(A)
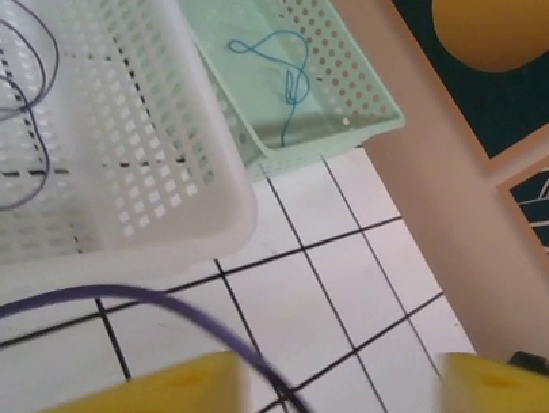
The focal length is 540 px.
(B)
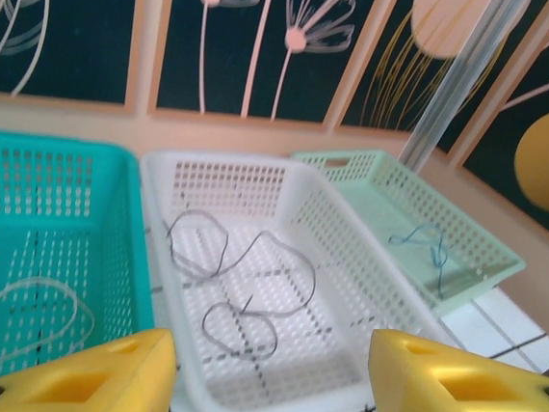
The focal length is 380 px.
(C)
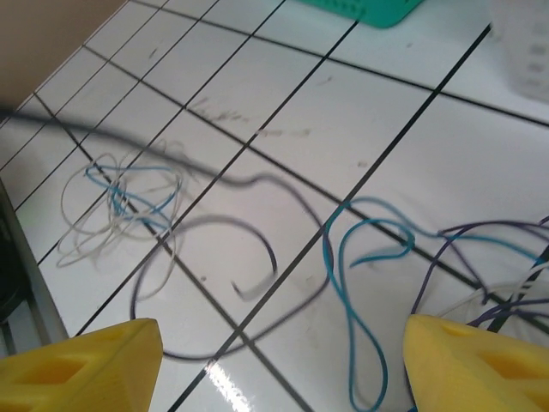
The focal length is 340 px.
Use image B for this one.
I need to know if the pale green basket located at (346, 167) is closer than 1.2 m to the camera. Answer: yes
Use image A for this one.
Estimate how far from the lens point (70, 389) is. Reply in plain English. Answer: 0.308 m or so.
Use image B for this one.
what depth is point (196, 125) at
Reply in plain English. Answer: Around 0.596 m.
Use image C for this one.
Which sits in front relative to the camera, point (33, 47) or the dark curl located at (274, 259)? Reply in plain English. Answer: Should be the dark curl located at (274, 259).
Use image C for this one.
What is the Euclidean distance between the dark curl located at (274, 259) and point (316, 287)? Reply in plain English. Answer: Somewhere around 0.034 m.
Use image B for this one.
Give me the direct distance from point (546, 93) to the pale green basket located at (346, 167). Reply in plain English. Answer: Estimated: 0.358 m.
